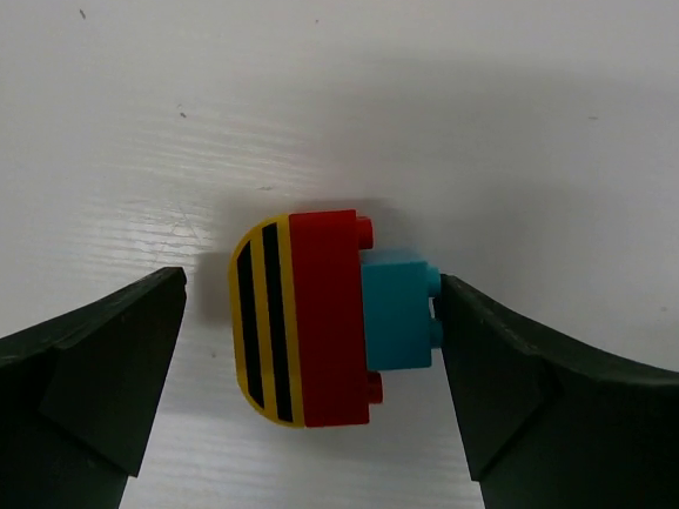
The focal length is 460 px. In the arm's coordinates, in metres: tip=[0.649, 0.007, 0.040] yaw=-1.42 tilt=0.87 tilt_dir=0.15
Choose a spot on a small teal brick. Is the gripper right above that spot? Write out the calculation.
Small teal brick: at (399, 285)
Going straight down, the gripper lands at: (306, 282)
Gap right in the image ≈ 0.027 m
Gap up in the image ≈ 0.002 m
Image right, in the arm's axes = (cos(yaw), sin(yaw)) = (cos(-1.42), sin(-1.42)) = (0.150, -0.989)
Image up, in the arm's axes = (-sin(yaw), cos(yaw)) = (0.989, 0.150)
Move = gap right × image right + gap up × image up = 0.027 × (0.150, -0.989) + 0.002 × (0.989, 0.150) = (0.006, -0.026) m
Goal = tip + move = (0.649, 0.007) + (0.006, -0.026) = (0.655, -0.019) m
Length of the move = √(0.006² + (-0.026)²) = 0.027 m
Lined up (within 0.02 m)? 0.027 ≥ 0.02, so no
